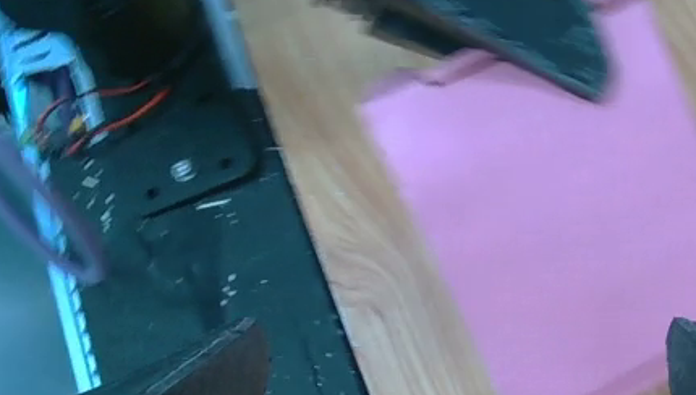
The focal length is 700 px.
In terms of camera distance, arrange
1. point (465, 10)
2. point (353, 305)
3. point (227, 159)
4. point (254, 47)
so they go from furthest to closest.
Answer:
point (254, 47)
point (227, 159)
point (353, 305)
point (465, 10)

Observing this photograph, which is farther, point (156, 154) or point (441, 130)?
point (156, 154)

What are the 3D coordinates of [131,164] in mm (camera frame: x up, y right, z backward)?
(16, -110, -388)

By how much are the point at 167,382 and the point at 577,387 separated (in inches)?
6.11

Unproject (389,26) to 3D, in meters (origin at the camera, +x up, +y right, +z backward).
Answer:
(0.059, 0.015, -0.248)

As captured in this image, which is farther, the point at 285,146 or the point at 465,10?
the point at 285,146

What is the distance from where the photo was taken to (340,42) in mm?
395

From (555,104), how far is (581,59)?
0.016 metres

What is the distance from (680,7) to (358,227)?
0.208 m

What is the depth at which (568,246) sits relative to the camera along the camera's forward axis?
0.727 ft

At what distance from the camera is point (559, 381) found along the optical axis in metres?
0.221

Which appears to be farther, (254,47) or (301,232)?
(254,47)

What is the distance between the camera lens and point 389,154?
22.1cm

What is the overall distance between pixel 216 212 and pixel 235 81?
75 millimetres

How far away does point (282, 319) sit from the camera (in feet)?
1.134

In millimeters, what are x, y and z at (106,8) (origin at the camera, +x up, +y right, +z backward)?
(80, -101, -328)

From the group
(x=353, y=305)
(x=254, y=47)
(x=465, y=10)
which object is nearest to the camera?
(x=465, y=10)

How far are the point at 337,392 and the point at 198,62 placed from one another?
0.193 metres

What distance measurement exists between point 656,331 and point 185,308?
0.227m

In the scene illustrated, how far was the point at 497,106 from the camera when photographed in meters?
0.221

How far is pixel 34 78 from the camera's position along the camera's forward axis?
1.392 feet

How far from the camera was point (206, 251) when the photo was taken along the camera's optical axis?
36.5 centimetres

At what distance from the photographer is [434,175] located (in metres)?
0.221
